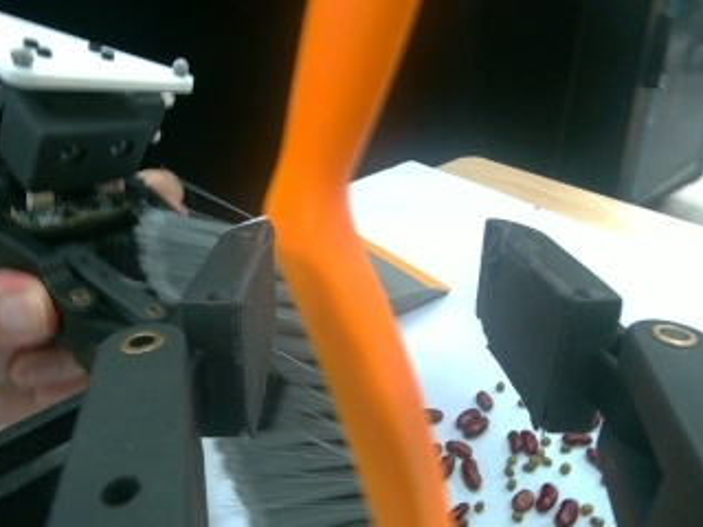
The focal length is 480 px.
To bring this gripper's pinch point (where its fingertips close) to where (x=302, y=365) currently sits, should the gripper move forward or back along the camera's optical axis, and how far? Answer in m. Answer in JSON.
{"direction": "forward", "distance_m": 0.028}

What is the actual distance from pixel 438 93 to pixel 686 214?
107.7cm

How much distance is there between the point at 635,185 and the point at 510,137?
1.558 ft

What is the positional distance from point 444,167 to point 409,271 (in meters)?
0.28

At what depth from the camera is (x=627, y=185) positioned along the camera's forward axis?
5.080 ft

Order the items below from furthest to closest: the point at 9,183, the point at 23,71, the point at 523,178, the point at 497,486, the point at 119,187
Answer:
the point at 523,178
the point at 497,486
the point at 119,187
the point at 9,183
the point at 23,71

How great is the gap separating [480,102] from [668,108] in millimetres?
614

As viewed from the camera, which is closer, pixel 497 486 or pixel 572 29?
pixel 497 486

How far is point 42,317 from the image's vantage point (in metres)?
0.15

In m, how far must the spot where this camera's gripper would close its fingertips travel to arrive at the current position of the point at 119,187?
0.14

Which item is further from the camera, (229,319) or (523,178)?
(523,178)

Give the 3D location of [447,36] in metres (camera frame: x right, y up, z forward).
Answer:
(0.269, 0.640, 1.342)

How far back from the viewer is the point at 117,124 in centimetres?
17.8

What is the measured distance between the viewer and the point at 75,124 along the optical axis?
165mm

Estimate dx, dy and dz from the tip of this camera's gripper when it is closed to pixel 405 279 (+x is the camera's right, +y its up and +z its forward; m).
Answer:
(0.037, -0.007, 0.285)

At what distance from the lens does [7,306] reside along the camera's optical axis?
0.15 m

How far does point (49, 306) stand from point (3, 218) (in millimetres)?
42

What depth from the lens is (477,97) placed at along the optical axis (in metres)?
1.47

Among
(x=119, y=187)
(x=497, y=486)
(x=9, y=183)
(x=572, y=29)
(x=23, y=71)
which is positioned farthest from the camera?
(x=572, y=29)

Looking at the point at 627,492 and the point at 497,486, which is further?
the point at 497,486

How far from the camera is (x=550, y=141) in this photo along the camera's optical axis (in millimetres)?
1470

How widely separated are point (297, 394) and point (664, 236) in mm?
438

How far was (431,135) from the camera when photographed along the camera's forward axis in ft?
4.73

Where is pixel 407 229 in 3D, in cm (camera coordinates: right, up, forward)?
(5.6, 3.4, 48.0)

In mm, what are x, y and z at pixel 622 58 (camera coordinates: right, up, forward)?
(754, 571, 1328)

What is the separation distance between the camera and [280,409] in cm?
15.1

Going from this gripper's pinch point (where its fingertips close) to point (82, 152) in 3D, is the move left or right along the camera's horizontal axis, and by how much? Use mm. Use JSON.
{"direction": "left", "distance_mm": 106}
